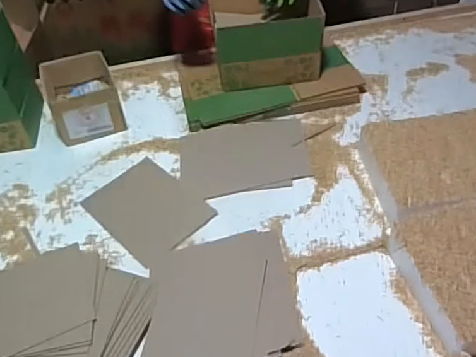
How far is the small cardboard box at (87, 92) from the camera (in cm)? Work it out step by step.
Edge pixels: (70, 56), (94, 139)
Real size ≈ 20.8 cm
Size in the image = √((94 − 70)² + (139 − 56)²) = 86 px
Focal length ≈ 480 px
Distance = focal length × real size / size in the image = 480 × 20.8 / 86 = 116.1 cm
